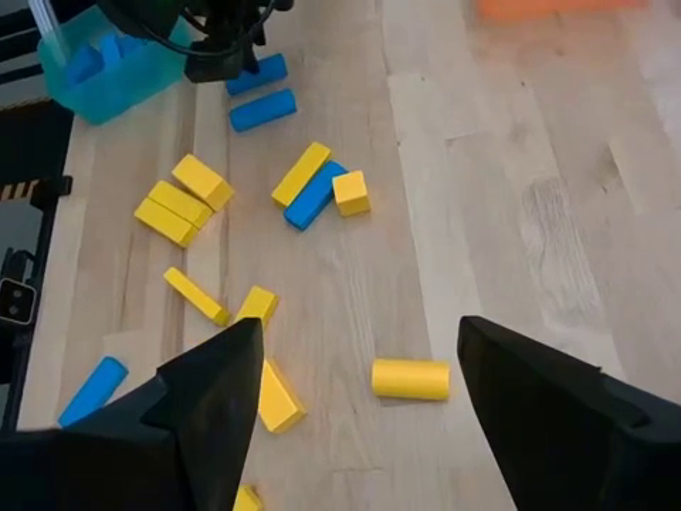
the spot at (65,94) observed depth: 20.8 inches
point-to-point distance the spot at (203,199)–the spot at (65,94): 9.2 inches
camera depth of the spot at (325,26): 22.3 inches
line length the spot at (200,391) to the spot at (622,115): 19.3 inches
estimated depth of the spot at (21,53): 26.7 inches
